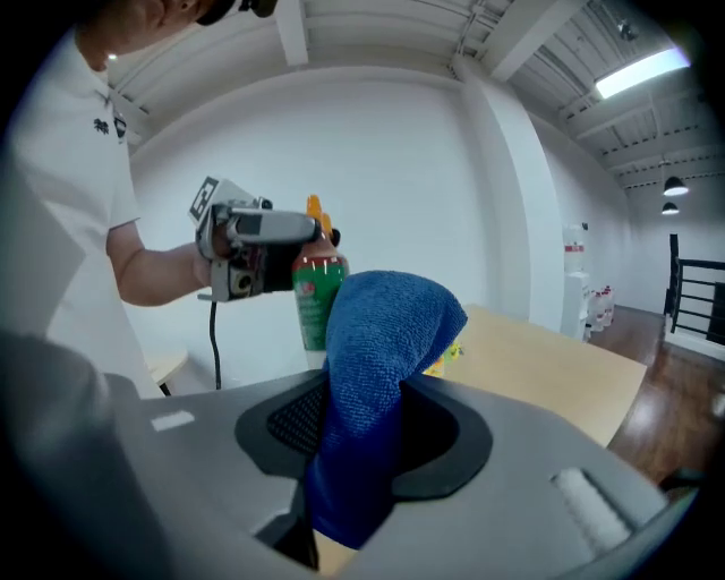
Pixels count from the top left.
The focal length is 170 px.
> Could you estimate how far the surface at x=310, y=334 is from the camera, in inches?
5.2
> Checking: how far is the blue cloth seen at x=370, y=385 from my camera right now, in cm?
8.0
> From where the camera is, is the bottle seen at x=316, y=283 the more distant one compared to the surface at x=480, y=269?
No
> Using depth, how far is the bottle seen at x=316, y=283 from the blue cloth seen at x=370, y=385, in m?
0.085
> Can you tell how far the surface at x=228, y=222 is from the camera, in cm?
14.2
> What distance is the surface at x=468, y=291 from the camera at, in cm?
104.5
